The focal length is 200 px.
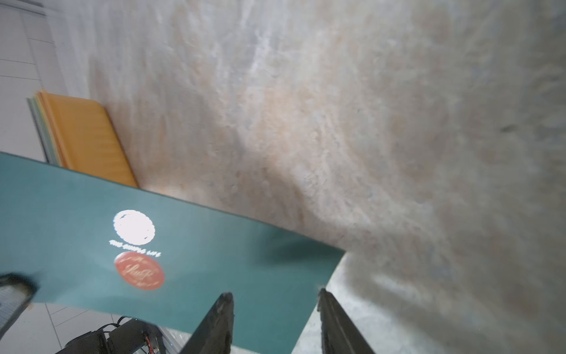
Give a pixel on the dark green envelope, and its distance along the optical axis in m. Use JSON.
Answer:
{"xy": [214, 244], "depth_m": 0.133}

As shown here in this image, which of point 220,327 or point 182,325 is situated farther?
point 182,325

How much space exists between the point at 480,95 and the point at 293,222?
0.092 metres

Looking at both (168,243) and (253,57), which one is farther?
(168,243)

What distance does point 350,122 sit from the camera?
0.087 meters

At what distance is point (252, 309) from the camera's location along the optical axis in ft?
0.459

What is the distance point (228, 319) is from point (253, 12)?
0.143 metres

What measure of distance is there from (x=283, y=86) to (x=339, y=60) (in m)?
0.031

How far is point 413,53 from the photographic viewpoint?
0.227ft

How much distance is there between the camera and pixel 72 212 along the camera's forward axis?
128 millimetres

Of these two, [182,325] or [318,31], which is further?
[182,325]

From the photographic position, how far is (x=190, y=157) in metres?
0.186

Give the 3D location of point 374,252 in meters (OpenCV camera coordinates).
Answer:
(0.046, 0.028, 0.092)

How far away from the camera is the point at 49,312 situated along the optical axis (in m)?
0.574

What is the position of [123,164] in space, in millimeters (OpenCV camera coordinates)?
(-224, -31, 293)

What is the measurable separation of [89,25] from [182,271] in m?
0.393

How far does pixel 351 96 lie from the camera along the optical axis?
8.5cm

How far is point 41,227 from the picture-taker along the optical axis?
0.133 meters
